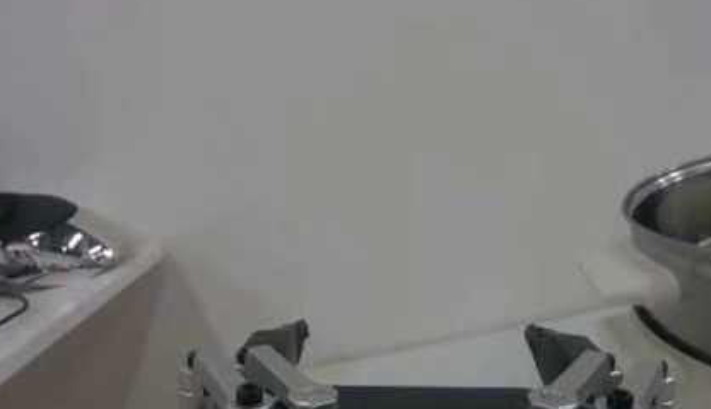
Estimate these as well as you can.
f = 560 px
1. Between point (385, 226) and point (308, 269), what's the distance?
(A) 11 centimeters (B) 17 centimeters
A
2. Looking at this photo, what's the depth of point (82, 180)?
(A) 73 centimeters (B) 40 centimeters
A
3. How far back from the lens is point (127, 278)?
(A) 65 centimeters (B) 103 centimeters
A
